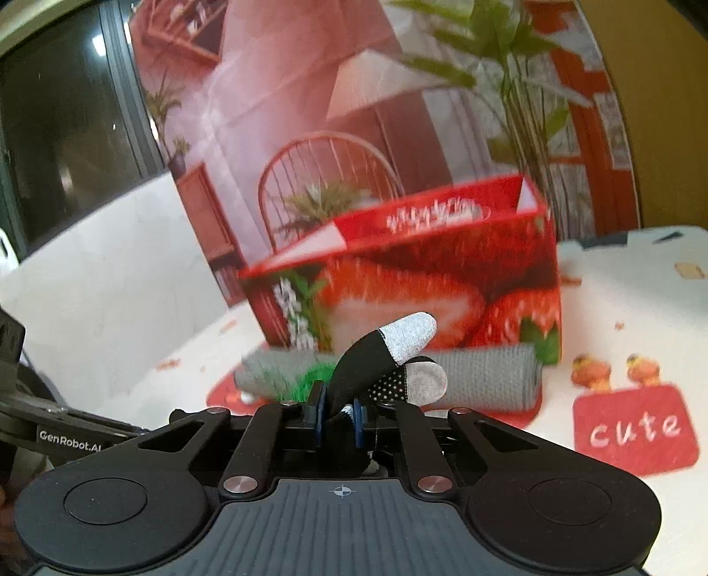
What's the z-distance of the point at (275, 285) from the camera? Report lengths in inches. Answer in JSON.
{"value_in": 12.9}
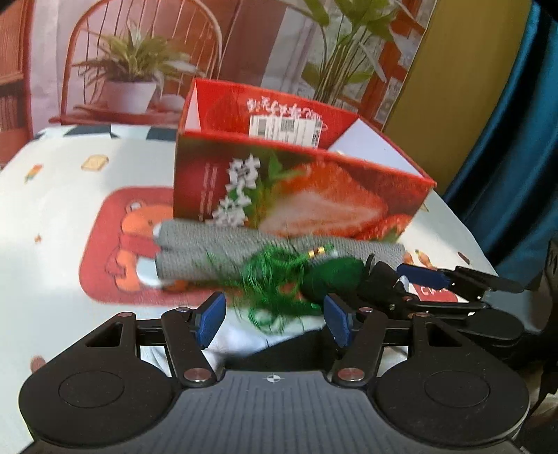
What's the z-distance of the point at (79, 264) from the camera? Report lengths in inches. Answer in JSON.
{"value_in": 8.3}
